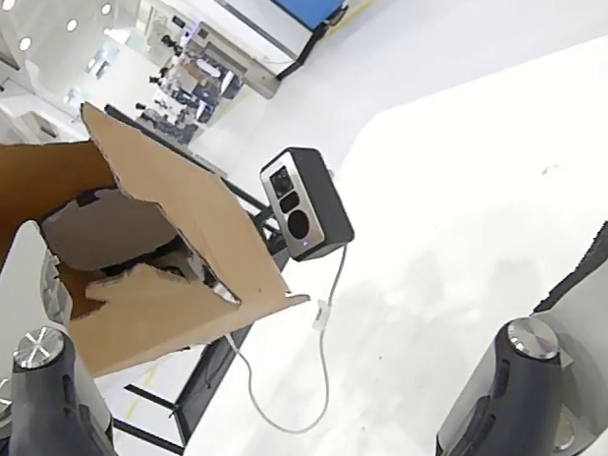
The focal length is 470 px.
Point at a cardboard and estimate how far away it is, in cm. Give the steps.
Pixel: (138, 316)
Opposite edges: (45, 145), (139, 362)
Size in the image = sqrt((139 - 45)^2 + (362 - 145)^2) = 236 px
Real size: about 8.4 cm
Depth = focal length * real size / size in the image = 470 * 8.4 / 236 = 16.7 cm
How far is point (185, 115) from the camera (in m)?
5.239
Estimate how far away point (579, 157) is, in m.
0.345
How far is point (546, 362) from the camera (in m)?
0.072
